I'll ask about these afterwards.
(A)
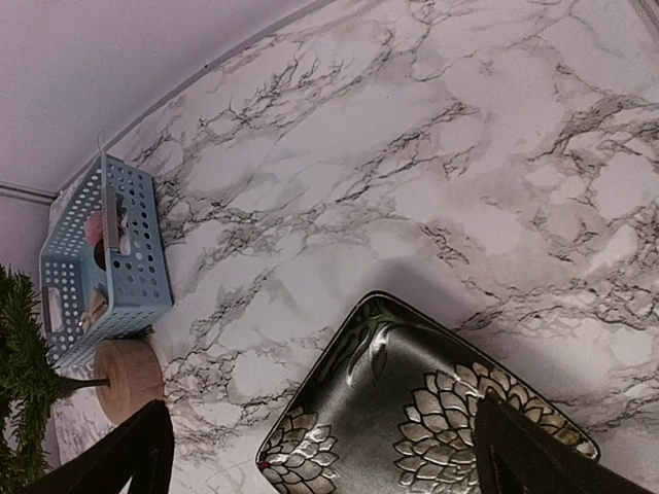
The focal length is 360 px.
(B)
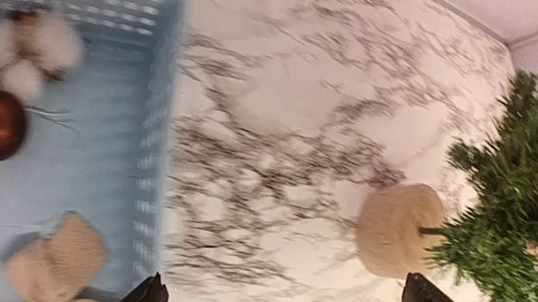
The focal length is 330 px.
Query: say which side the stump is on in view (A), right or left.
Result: left
